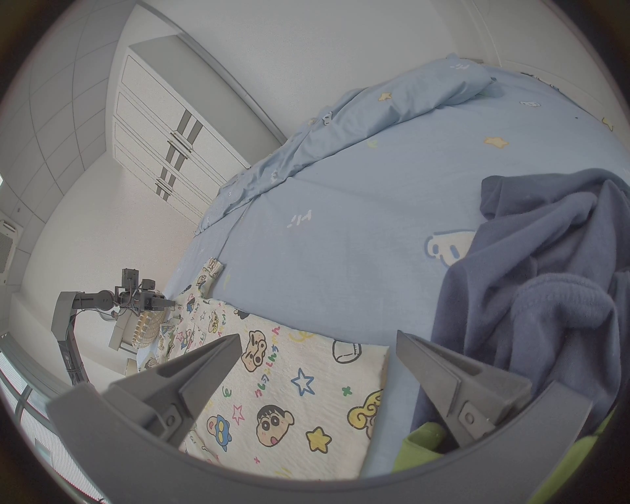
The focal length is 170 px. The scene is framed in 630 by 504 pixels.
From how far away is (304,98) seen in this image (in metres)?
1.048

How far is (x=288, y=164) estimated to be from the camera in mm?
469

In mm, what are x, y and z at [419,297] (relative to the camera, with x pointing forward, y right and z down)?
(117, 82, 35)

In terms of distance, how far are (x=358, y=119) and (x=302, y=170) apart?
196 mm

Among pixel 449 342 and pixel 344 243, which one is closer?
pixel 449 342

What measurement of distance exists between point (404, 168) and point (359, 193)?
7.5 centimetres

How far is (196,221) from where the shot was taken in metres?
2.014

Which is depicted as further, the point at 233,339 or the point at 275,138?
the point at 275,138

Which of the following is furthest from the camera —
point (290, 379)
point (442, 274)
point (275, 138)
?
point (275, 138)

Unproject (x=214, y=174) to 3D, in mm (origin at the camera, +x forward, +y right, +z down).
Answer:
(1257, -862, -673)

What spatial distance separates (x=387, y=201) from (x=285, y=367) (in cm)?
21.5

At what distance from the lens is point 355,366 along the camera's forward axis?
10.8cm

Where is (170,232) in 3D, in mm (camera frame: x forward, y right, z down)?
(1939, -2024, -282)

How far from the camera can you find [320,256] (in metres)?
0.208

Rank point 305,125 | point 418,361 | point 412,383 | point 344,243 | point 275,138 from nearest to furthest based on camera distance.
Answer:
point 418,361 → point 412,383 → point 344,243 → point 305,125 → point 275,138

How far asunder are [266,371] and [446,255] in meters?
0.206

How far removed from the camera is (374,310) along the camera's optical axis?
133 mm

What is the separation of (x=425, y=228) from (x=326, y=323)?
13.1cm

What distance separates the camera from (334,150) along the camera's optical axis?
37.7 cm

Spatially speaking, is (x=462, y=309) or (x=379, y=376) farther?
(x=379, y=376)

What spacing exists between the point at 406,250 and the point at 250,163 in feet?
4.260

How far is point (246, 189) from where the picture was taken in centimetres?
60.0

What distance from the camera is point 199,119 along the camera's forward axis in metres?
0.832
